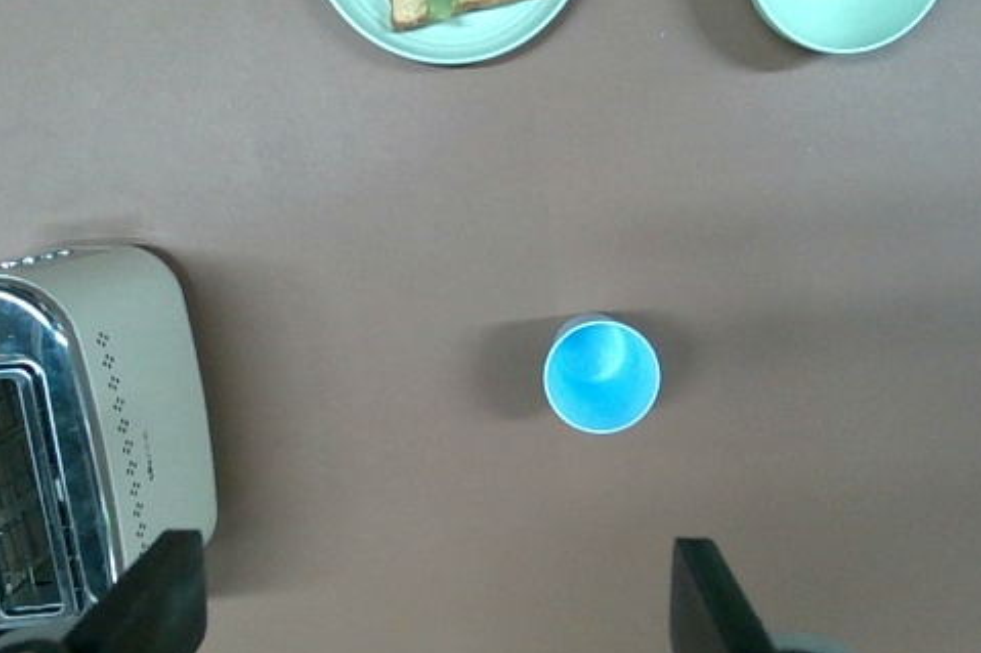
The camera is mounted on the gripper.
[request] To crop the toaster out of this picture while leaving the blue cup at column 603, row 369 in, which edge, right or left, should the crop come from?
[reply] left
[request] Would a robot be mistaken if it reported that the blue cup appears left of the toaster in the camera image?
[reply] yes
